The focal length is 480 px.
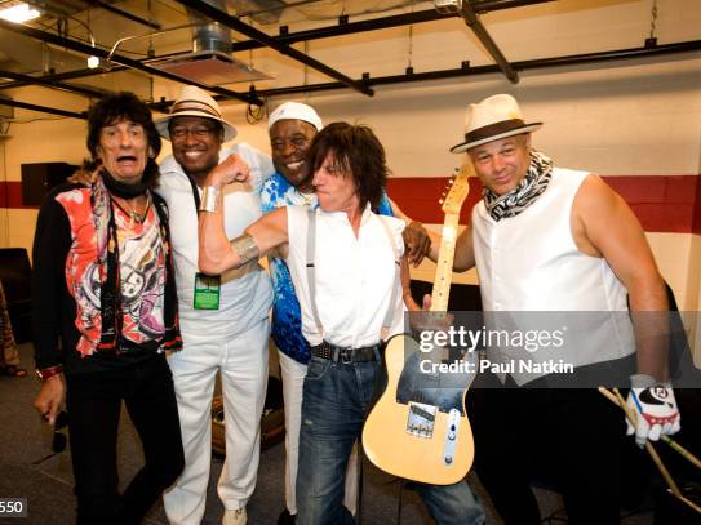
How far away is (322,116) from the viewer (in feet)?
18.4

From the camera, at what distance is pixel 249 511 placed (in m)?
2.64

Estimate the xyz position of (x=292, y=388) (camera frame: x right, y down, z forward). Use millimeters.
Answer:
(-276, 599, 2273)

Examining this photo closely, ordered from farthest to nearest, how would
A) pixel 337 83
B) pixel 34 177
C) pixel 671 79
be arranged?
1. pixel 34 177
2. pixel 337 83
3. pixel 671 79

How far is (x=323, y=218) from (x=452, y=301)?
2.53 meters

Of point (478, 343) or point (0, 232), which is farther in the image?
point (0, 232)

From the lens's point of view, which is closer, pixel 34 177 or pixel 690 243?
pixel 690 243

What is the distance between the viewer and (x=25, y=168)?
7723 millimetres

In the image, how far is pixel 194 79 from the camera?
4.33 meters

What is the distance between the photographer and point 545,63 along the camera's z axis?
4.02 m

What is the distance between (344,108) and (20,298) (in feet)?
15.3

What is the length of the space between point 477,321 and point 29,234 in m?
8.72

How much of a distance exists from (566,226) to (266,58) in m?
5.15

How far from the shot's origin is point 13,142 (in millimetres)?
8378

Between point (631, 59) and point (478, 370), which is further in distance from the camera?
point (631, 59)

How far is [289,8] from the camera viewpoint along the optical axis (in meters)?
4.03

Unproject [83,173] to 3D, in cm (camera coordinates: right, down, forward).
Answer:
(-105, -35, 185)

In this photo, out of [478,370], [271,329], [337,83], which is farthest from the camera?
[337,83]

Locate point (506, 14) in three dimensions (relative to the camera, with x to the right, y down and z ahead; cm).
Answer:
(147, -234, 460)

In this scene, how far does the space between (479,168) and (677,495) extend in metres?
1.56

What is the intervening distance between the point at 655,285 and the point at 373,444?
1108 millimetres

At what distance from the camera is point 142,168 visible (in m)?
1.91

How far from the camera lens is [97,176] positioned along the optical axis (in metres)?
1.82
